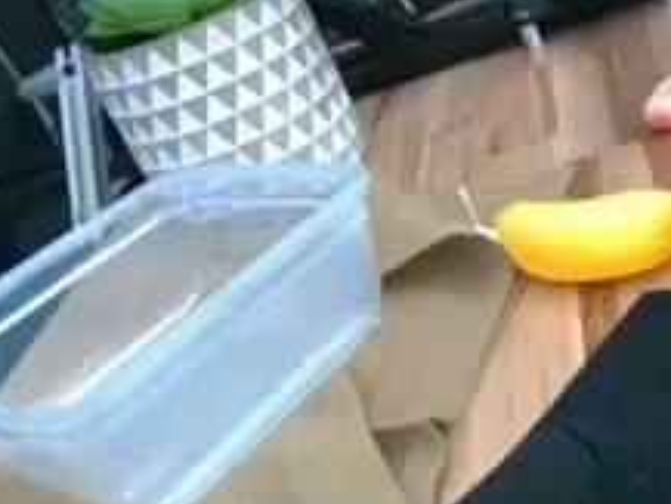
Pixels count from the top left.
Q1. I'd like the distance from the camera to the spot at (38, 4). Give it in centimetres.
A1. 75 centimetres.

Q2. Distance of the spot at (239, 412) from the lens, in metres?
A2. 0.42 metres.

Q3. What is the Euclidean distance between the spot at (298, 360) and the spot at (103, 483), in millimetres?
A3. 87 millimetres.

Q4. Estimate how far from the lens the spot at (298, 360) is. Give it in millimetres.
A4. 435 millimetres.

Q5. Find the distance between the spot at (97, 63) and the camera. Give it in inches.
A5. 24 inches.

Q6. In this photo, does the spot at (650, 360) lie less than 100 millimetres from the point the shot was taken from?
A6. Yep.

